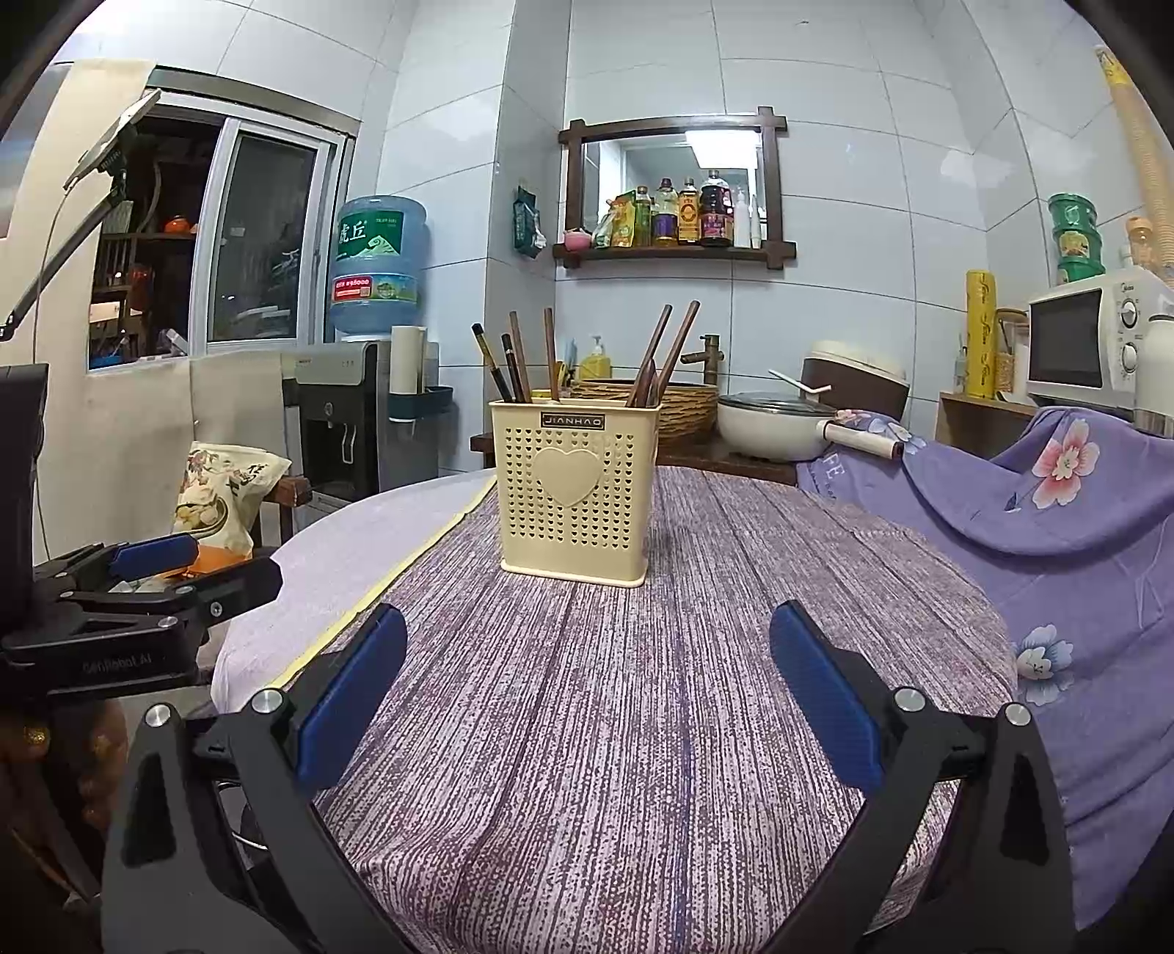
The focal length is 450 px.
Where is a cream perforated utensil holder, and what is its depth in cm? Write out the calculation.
Position in the image: (577, 465)
Opposite edges: (498, 483), (650, 496)
Span in the image = √((650 - 498)² + (496 - 483)²) = 153 px
Actual span ≈ 13.1 cm
Depth = focal length × actual span / span in the image = 450 × 13.1 / 153 = 38.5 cm
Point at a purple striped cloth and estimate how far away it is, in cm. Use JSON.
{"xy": [580, 766], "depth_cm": 18.8}
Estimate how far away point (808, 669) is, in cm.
8.4
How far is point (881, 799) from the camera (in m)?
0.04
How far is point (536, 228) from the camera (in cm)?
116.7
